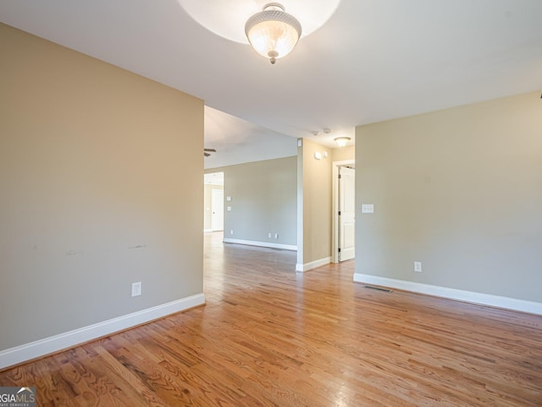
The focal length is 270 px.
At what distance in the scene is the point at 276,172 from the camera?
759 centimetres

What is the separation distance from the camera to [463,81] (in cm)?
261

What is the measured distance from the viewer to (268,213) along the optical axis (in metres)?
7.79

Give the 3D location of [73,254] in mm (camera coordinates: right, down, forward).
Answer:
(-1631, 418, 2261)

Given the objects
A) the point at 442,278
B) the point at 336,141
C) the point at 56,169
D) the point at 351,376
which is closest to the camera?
the point at 351,376

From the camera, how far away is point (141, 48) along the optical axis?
2.19m

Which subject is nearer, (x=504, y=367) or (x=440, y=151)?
(x=504, y=367)

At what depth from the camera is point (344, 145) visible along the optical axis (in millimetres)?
4949

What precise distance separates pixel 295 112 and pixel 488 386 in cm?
323

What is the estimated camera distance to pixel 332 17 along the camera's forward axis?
1769mm

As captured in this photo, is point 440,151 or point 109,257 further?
point 440,151

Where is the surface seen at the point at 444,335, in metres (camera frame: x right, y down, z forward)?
(1.59, 1.21, 2.37)

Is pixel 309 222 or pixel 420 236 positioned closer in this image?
pixel 420 236

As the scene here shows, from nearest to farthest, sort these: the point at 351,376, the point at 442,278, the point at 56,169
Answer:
the point at 351,376
the point at 56,169
the point at 442,278

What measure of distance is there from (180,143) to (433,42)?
2535mm

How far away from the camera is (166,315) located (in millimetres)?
2846

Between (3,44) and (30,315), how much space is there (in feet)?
6.49

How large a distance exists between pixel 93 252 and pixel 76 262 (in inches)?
5.5

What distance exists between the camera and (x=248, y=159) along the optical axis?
799 centimetres

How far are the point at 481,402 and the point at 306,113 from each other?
3.24 metres

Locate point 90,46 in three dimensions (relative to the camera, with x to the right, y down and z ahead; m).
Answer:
(-1.46, -1.27, 2.20)

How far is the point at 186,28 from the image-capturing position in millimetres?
1916

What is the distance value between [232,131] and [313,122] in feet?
5.82
